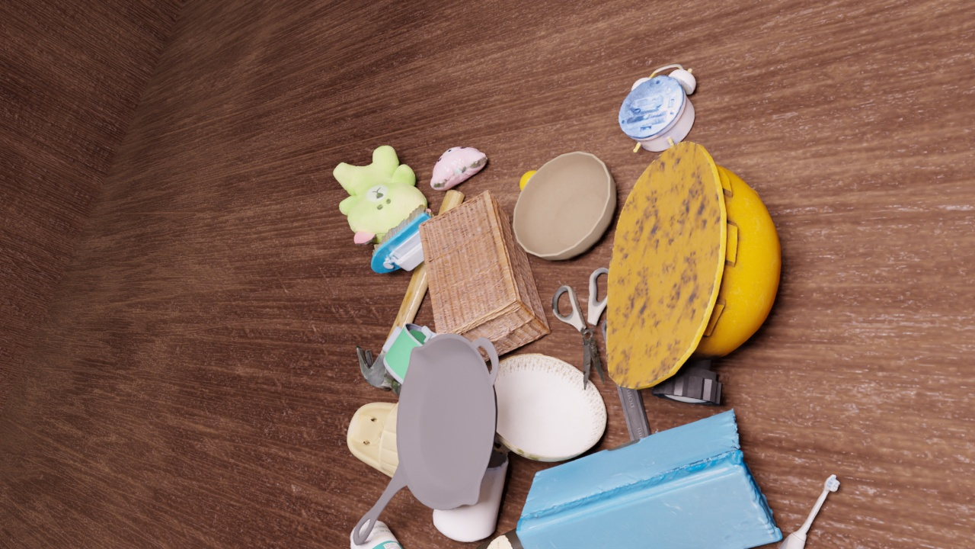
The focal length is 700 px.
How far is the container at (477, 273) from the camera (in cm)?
92.8
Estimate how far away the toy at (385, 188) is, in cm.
118.7
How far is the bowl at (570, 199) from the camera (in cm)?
92.8
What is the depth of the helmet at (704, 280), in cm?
71.5
